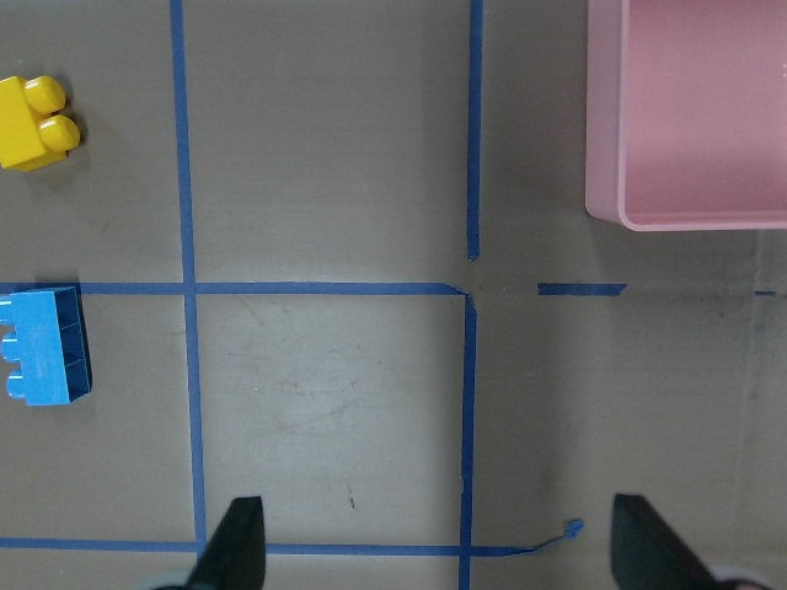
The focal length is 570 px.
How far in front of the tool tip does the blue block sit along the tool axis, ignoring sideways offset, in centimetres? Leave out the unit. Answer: 29.8
